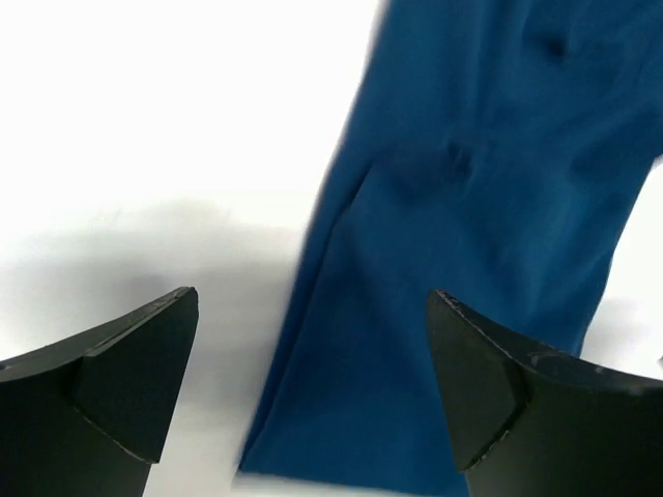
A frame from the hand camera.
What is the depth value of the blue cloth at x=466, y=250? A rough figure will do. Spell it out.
twenty-three centimetres

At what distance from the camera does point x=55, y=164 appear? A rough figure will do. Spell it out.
seventeen centimetres

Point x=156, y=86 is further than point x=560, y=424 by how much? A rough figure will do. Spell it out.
eleven centimetres

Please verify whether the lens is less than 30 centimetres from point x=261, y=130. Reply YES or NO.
YES

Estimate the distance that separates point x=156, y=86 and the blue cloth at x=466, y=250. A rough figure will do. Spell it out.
eighteen centimetres

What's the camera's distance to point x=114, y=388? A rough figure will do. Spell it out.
nine centimetres

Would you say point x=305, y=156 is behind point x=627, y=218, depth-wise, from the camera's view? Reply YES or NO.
NO

